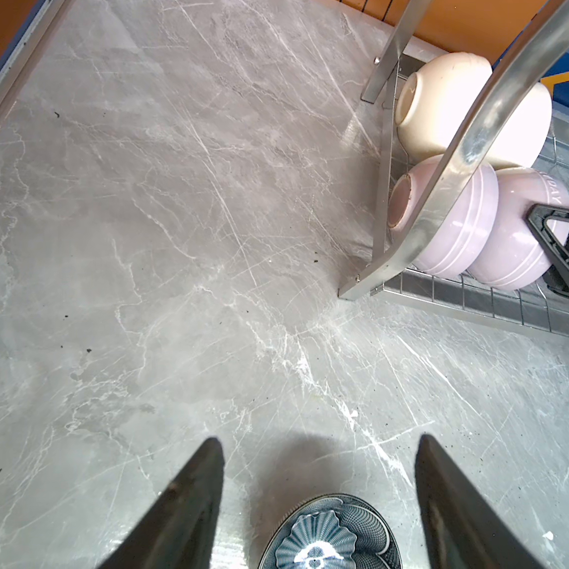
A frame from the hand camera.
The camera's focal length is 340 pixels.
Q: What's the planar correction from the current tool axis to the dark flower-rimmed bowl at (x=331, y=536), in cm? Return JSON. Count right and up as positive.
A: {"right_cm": 0.8, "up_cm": -23.5}
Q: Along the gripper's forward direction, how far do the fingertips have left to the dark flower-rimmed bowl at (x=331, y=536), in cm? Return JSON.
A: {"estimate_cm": 9.5}
